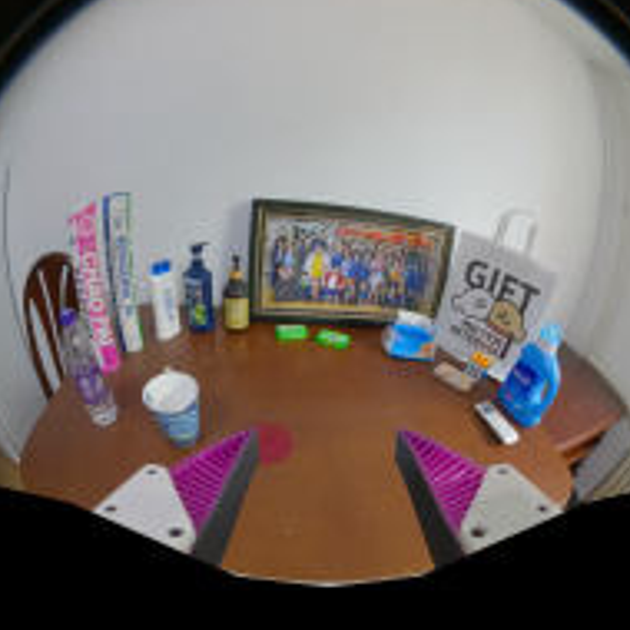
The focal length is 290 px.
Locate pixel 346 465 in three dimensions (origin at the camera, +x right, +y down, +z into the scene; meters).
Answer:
(0.050, 0.251, 0.436)

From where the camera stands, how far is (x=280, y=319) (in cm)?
83.7

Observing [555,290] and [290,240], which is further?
[290,240]

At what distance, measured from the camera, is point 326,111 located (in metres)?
0.68

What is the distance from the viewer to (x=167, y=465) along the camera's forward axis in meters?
0.38

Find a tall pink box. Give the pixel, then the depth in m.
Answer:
(97,286), 0.477 m

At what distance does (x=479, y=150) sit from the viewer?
2.445ft

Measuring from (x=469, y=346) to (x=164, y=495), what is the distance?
816 mm

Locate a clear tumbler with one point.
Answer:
[91, 379]

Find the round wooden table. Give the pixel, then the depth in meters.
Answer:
(323, 419), 0.531 meters

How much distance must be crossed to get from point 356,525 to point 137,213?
3.159 ft

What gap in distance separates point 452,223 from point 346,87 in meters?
0.56

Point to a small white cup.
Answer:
[174, 402]

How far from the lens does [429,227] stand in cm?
79.5

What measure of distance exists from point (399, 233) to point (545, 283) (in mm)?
442

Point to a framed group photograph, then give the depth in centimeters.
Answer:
[349,266], 82.5 centimeters

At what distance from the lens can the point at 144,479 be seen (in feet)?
0.26

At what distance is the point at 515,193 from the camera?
0.82m

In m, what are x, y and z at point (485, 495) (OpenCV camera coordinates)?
(0.056, 0.060, 0.068)

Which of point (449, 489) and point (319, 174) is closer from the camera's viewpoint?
point (449, 489)

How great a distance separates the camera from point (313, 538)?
1.022 ft

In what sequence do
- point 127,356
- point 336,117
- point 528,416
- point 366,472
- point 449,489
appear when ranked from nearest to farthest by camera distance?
point 449,489
point 366,472
point 528,416
point 127,356
point 336,117

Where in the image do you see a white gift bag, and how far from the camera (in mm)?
(502, 300), 631 mm
